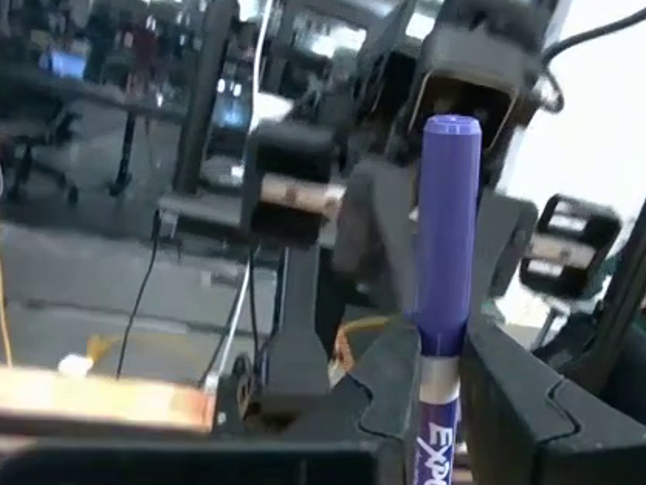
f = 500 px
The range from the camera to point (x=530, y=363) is 0.074 meters.
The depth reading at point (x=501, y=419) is 0.065 meters.
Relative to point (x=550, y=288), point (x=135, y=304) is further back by 2.106 meters.
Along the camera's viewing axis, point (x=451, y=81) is 0.225 meters out.
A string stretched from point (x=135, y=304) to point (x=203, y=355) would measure 0.474 meters.
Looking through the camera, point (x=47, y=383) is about 0.640 meters away.
